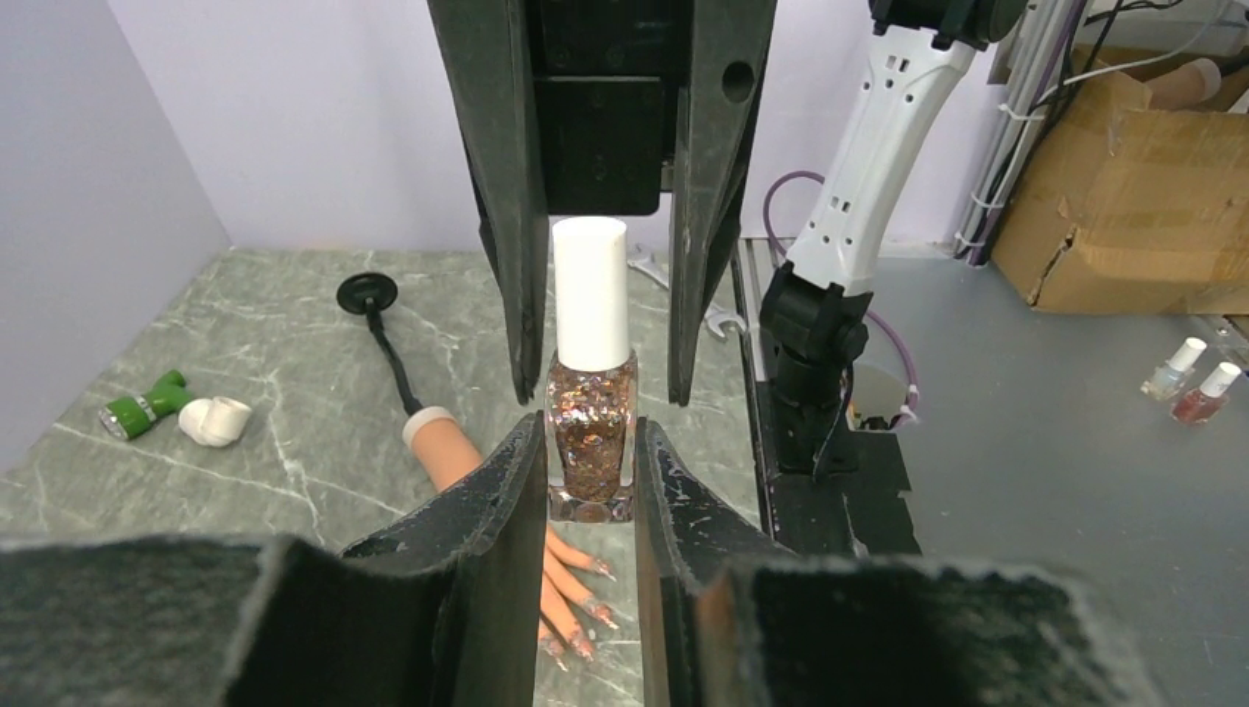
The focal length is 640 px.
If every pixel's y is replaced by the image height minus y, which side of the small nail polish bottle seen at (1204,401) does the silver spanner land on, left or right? left
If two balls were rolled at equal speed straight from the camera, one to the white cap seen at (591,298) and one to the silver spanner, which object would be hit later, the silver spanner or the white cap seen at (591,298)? the silver spanner
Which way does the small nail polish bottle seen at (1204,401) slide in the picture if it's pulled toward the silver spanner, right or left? left
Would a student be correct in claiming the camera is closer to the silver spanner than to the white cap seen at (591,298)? no
